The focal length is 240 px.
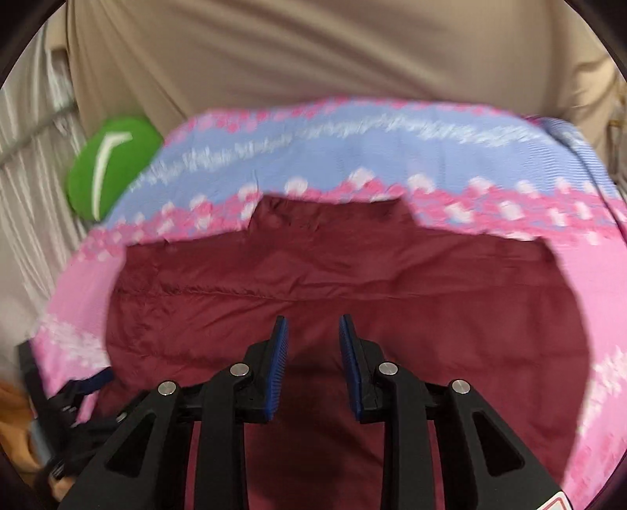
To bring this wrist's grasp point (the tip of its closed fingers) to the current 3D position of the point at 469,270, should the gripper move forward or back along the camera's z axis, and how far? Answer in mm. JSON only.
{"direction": "forward", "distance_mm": 69}

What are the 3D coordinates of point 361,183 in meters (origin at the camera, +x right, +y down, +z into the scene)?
(0.071, -0.122, 0.343)

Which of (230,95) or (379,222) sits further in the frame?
(230,95)

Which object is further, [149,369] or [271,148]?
[271,148]

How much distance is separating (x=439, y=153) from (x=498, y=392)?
0.355 m

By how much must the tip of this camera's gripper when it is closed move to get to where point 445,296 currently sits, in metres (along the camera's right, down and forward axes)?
(0.114, -0.008, 0.059)

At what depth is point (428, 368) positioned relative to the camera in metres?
0.151

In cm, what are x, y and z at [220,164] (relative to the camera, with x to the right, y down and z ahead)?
(-20.9, -22.1, 47.2)

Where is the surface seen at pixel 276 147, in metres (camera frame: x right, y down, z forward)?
(-0.076, -0.234, 0.440)

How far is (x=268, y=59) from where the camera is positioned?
0.375m

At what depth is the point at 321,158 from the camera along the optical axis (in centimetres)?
38.4

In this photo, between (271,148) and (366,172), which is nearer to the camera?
(366,172)

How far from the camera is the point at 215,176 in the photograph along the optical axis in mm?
448

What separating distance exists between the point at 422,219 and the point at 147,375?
364 mm

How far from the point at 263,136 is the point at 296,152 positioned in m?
0.138

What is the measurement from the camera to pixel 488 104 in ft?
1.189

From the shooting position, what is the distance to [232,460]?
0.129 feet

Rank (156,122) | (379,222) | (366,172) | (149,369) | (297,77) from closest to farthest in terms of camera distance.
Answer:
(149,369) → (379,222) → (366,172) → (297,77) → (156,122)

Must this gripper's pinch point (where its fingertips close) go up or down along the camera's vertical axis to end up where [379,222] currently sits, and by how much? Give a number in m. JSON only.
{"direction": "up", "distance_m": 0.083}

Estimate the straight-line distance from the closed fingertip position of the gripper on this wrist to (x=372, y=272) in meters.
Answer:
0.109

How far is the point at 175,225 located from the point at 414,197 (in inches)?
15.90

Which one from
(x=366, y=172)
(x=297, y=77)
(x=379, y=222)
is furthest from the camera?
(x=297, y=77)

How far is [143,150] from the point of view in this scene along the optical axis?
52.0 centimetres

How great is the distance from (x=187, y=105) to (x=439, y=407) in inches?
29.76

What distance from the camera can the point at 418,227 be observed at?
0.243m

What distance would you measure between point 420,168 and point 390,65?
0.869 feet

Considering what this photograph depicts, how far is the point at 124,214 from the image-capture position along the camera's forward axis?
48.1 cm
